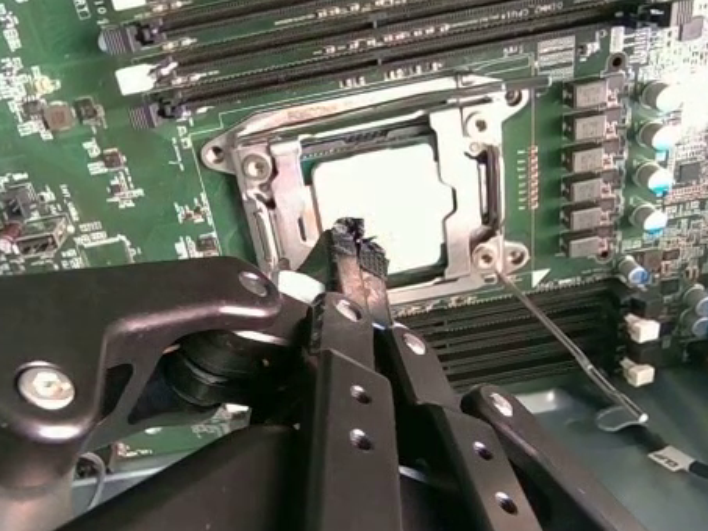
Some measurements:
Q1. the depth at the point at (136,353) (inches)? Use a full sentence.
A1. The point at (136,353) is at a depth of 3.6in.

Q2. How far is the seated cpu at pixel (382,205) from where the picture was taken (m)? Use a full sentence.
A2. Along the camera's viewing axis, the seated cpu at pixel (382,205) is 0.202m out.

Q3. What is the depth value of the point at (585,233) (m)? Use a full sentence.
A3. Relative to the camera, the point at (585,233) sits at a depth of 0.220m.

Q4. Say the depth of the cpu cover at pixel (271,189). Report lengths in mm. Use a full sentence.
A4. The range from the camera to the cpu cover at pixel (271,189) is 198mm.

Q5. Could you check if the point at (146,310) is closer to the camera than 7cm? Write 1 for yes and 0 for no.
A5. 0

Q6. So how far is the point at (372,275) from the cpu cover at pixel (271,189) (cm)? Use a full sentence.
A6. The estimated distance from the cpu cover at pixel (271,189) to the point at (372,275) is 6.1cm.

